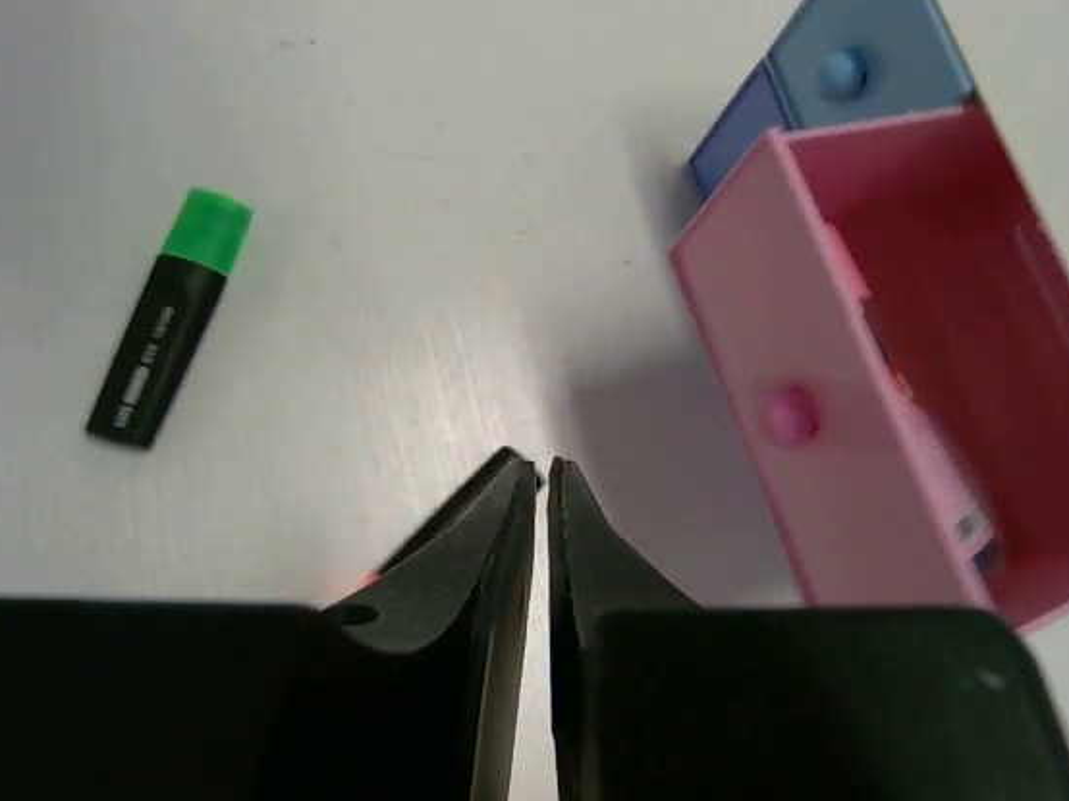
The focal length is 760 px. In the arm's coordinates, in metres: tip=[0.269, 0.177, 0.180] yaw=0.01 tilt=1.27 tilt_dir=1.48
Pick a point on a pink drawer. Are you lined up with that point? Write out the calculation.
Pink drawer: pixel (986, 331)
Spot straight below the gripper: (432, 579)
Offset right in the picture ~ 0.174 m
Offset up in the picture ~ 0.080 m
Picture right, in the arm's axes = (cos(yaw), sin(yaw)) = (cos(0.01), sin(0.01)) = (1.000, 0.010)
Picture up, in the arm's axes = (-sin(yaw), cos(yaw)) = (-0.010, 1.000)
Move = offset right * picture right + offset up * picture up = 0.174 * (1.000, 0.010) + 0.080 * (-0.010, 1.000) = (0.173, 0.082) m
Goal = tip + move = (0.269, 0.177) + (0.173, 0.082) = (0.442, 0.259) m
Distance to move = sqrt(0.173**2 + 0.082**2) = 0.191 m
Lined up (within 0.02 m)? 0.191 >= 0.02, so no
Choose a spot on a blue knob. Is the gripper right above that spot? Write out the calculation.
Blue knob: pixel (840, 74)
Spot straight below the gripper: (432, 579)
Offset right in the picture ~ 0.115 m
Offset up in the picture ~ 0.167 m
Picture right, in the arm's axes = (cos(yaw), sin(yaw)) = (cos(0.01), sin(0.01)) = (1.000, 0.010)
Picture up, in the arm's axes = (-sin(yaw), cos(yaw)) = (-0.010, 1.000)
Move = offset right * picture right + offset up * picture up = 0.115 * (1.000, 0.010) + 0.167 * (-0.010, 1.000) = (0.113, 0.168) m
Goal = tip + move = (0.269, 0.177) + (0.113, 0.168) = (0.382, 0.345) m
Distance to move = sqrt(0.113**2 + 0.168**2) = 0.202 m
Lined up (within 0.02 m)? 0.202 >= 0.02, so no
